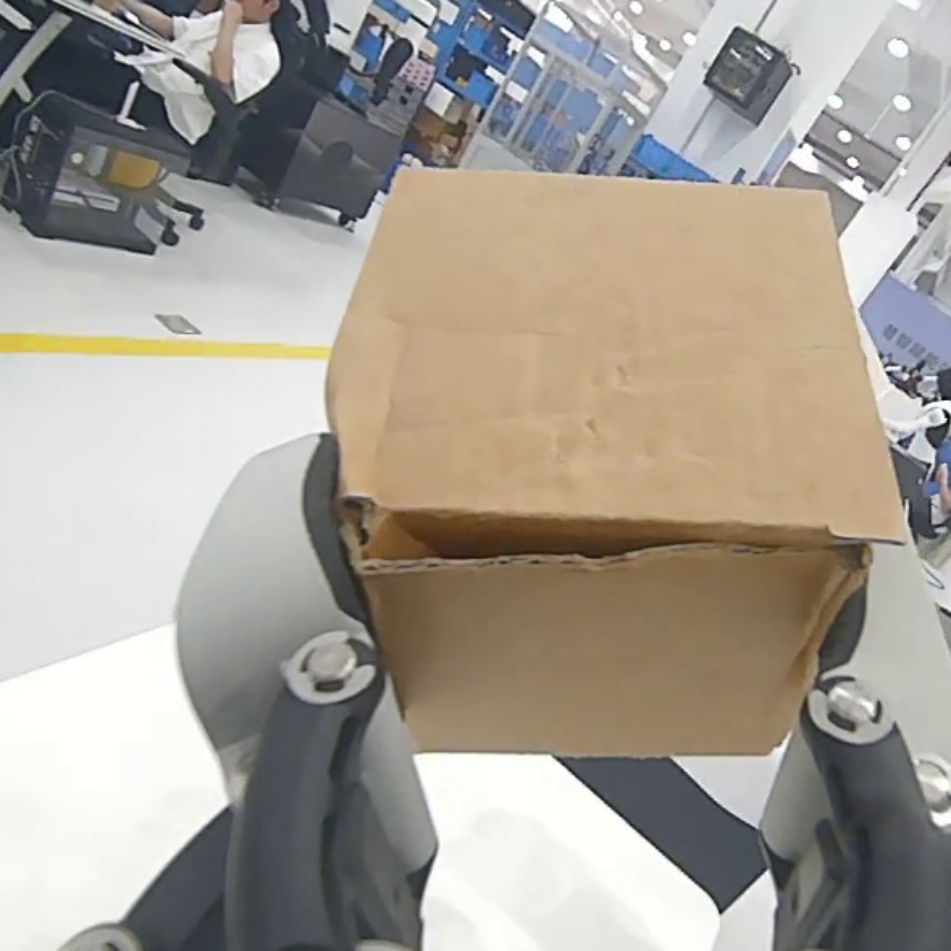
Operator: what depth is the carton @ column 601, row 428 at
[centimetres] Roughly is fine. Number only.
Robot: 10
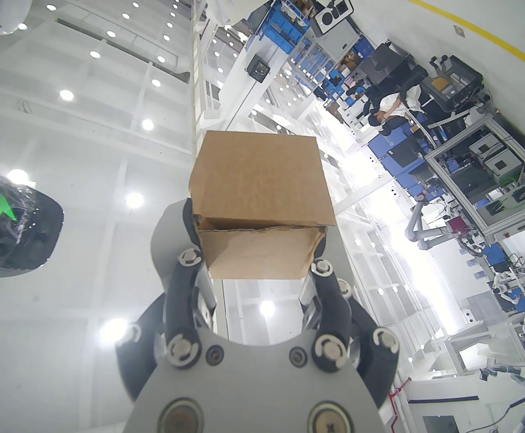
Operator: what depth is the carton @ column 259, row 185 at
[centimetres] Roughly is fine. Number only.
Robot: 11
